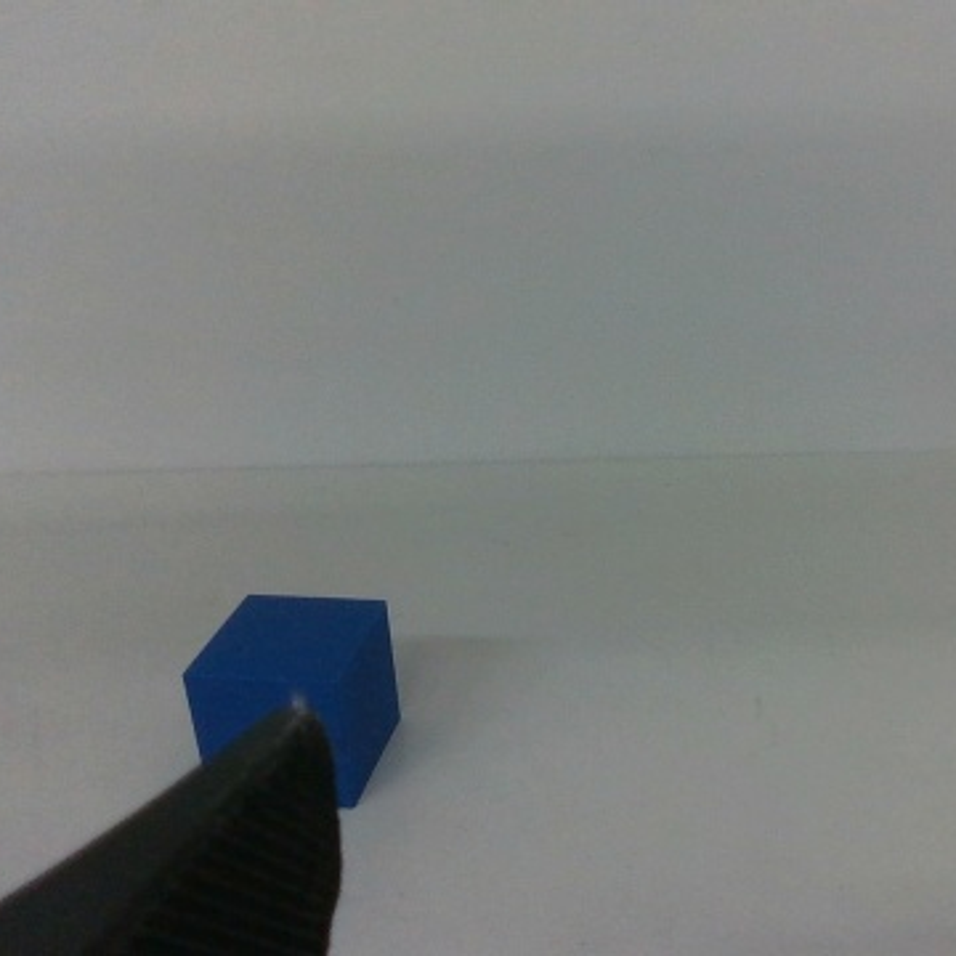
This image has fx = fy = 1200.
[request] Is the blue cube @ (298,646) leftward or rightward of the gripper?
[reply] left
